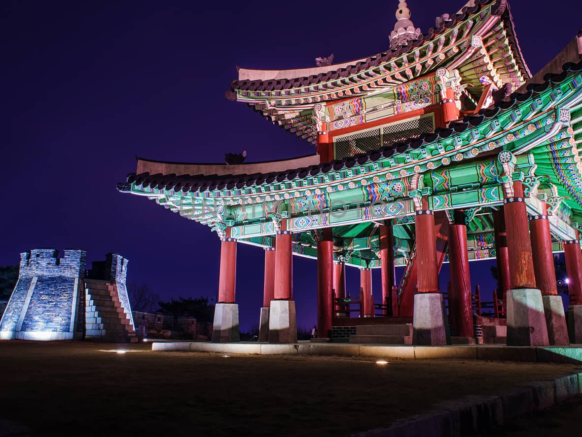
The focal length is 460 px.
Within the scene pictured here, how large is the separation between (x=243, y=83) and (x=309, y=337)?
88.4ft

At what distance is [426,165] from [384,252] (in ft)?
18.9

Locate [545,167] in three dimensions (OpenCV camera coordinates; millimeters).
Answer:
(6648, -1341, 12000)

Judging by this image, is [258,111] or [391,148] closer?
[391,148]

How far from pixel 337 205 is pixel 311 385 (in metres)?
9.85

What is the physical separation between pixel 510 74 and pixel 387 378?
11.3 metres

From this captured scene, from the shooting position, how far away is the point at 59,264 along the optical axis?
30.7 m

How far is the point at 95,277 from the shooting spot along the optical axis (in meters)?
33.8

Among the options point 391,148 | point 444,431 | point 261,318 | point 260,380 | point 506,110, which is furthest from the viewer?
point 261,318

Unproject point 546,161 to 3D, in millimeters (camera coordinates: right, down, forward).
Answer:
(6454, -1436, 11622)

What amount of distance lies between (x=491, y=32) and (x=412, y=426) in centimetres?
1176

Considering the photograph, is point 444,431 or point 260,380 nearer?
point 444,431

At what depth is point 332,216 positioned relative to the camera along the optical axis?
14532 mm

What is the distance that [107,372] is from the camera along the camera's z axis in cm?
659

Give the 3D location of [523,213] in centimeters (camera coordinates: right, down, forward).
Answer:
(544, -13, 1077)

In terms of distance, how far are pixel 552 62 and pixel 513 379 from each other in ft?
23.3

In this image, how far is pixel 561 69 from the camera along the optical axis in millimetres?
9099

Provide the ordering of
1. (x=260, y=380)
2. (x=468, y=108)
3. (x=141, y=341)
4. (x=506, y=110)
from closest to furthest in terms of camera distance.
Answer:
(x=260, y=380) → (x=506, y=110) → (x=468, y=108) → (x=141, y=341)

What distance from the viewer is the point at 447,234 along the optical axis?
1526 centimetres

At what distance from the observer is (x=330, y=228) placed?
16.1m

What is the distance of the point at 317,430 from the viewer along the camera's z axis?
2776mm

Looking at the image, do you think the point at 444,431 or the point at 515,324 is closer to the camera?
the point at 444,431

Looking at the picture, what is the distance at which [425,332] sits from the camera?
11.2 meters
